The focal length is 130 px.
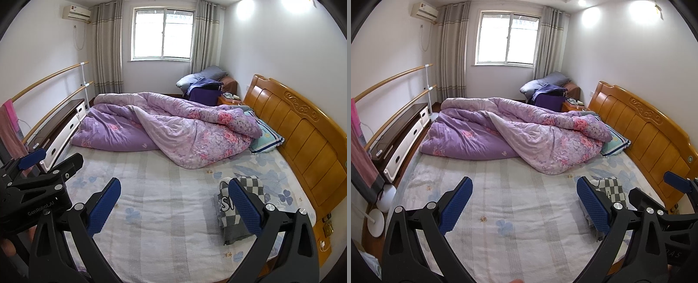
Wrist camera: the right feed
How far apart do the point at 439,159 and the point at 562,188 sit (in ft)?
2.87

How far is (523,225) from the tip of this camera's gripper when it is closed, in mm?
585

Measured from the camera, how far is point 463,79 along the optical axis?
2.59m

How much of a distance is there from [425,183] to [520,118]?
101.3cm

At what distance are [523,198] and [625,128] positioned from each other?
129.5cm

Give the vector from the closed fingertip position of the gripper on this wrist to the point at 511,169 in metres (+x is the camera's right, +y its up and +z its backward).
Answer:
(-0.084, -0.159, -0.742)

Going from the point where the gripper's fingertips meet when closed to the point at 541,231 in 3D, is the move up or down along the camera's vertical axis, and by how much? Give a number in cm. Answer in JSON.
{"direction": "down", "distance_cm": 41.6}

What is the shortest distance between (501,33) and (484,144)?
282.8cm

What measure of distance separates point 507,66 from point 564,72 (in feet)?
4.44

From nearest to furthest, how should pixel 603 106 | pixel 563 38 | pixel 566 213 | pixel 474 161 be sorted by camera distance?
pixel 566 213
pixel 474 161
pixel 603 106
pixel 563 38

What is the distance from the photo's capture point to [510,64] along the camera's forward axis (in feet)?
8.92

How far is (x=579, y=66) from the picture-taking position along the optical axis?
2178 millimetres

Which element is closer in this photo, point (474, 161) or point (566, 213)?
point (566, 213)

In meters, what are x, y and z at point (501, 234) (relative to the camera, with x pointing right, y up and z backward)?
(-0.108, -0.445, -0.516)

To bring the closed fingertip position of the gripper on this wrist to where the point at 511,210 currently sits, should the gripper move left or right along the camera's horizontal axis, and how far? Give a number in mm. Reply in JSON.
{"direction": "left", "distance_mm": 70}

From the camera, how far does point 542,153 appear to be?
937 millimetres

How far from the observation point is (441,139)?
86.8cm

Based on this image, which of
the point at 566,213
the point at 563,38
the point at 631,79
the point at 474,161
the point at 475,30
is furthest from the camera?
the point at 563,38

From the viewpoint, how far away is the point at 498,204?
651 mm

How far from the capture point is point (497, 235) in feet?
1.66

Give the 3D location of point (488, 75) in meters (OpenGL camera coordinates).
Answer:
(-0.822, 1.502, -2.763)

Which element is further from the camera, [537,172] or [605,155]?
[605,155]

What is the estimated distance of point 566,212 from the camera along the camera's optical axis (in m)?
0.64

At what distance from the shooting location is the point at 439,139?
2.837ft

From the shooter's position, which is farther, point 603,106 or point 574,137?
point 603,106

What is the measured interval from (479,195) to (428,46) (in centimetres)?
322.8

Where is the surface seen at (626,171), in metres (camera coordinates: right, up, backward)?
(0.931, -0.282, -0.927)
